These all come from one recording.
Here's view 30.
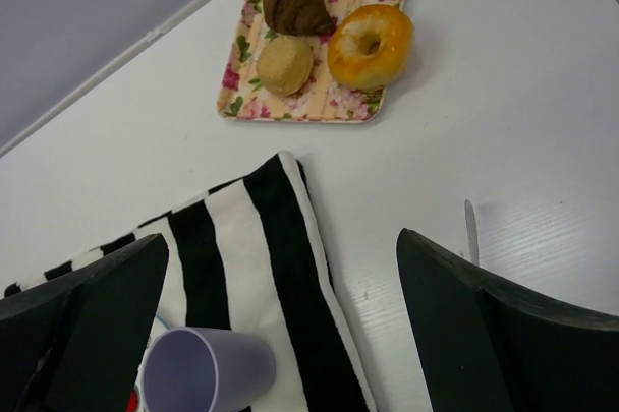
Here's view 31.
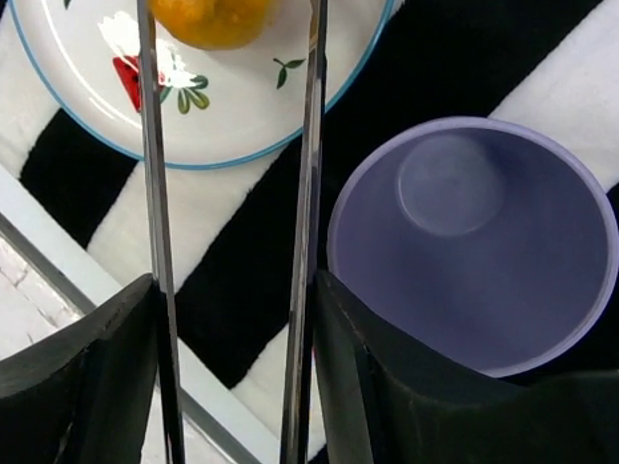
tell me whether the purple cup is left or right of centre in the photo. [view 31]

right

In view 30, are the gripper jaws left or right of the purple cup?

right

